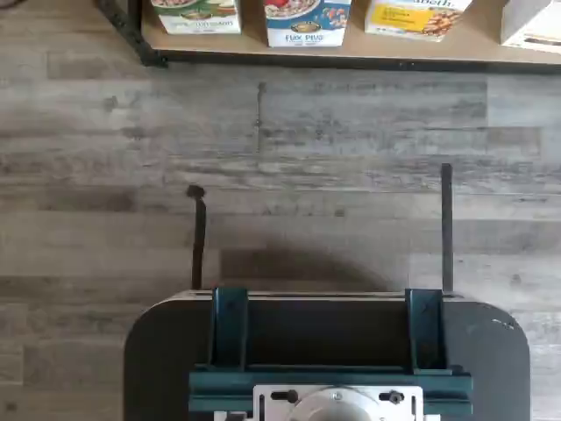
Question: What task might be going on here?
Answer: Stocking

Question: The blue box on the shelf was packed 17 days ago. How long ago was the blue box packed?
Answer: 17 days ago

Question: Please report the distance between the lens and the shelf board near <350, 54>. Use inches.
Answer: 36.0

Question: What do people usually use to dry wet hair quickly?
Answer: A hair dryer

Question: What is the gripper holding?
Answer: The gripper isn't holding anything.

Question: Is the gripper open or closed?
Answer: Open

Question: what is distance between the point at <537, 182> and the shelf board near <350, 54>
Use inches.
Answer: 16.4

